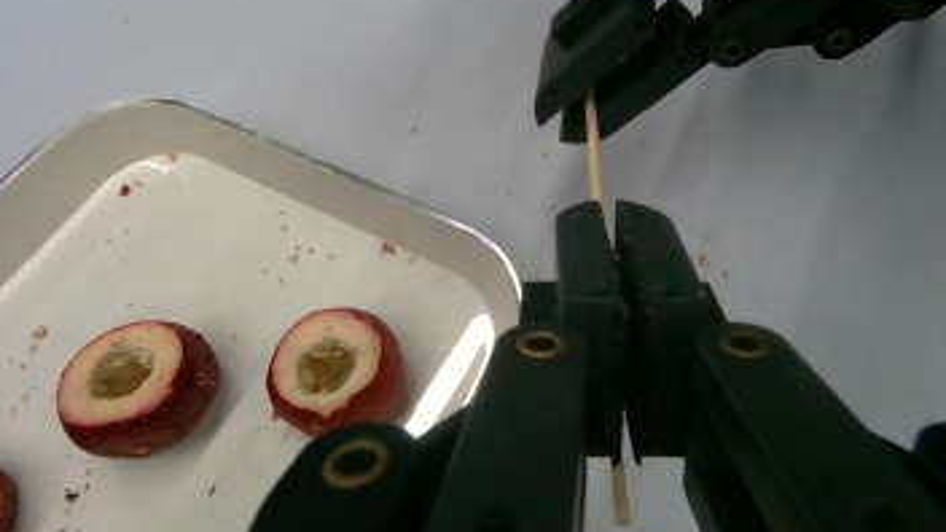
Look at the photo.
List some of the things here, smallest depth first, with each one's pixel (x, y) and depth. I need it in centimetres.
- hollowed red potato: [141, 388]; 13.0 cm
- hollowed red potato: [342, 364]; 13.6 cm

